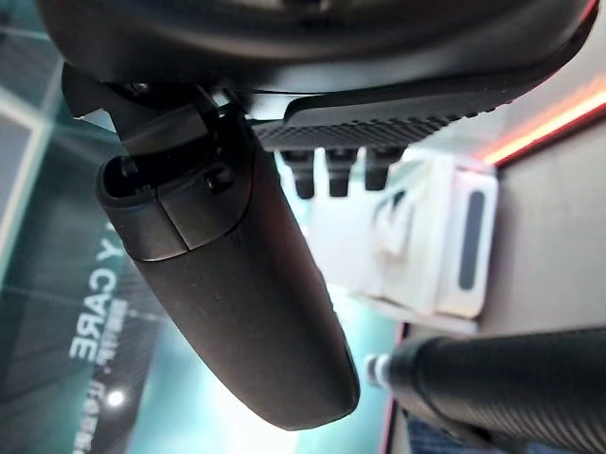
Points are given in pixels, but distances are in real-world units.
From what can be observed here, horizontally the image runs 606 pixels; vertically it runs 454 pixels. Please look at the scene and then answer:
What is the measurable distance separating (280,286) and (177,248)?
2.6 cm

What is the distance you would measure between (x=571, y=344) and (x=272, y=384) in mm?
128

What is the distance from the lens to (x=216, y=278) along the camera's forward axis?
0.213 ft

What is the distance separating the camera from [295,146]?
88 mm

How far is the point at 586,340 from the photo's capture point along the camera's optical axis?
0.116 meters

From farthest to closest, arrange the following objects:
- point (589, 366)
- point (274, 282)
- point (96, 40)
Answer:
point (589, 366)
point (274, 282)
point (96, 40)

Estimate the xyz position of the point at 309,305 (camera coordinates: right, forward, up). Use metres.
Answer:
(0.002, 0.078, -0.019)

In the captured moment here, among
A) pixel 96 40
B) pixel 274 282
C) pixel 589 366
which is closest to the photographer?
pixel 96 40

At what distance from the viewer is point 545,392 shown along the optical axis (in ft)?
0.384

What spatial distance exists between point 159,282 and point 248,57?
51 millimetres

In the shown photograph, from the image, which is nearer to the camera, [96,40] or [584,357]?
[96,40]

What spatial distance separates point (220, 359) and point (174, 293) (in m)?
0.024

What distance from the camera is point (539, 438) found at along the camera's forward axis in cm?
12.4

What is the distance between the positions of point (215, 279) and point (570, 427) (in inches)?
5.73

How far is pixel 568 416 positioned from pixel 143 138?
0.553ft

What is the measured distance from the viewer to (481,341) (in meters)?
0.166

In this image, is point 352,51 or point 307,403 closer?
point 352,51

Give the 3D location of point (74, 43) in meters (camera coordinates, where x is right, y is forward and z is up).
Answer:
(-0.036, 0.044, 0.030)

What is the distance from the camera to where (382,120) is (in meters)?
0.071

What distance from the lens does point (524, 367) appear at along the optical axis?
13.0 centimetres

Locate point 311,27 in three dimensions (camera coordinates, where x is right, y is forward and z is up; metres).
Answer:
(0.001, 0.044, 0.032)

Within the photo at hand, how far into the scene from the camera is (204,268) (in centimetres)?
6.3

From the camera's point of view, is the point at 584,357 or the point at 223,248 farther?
the point at 584,357
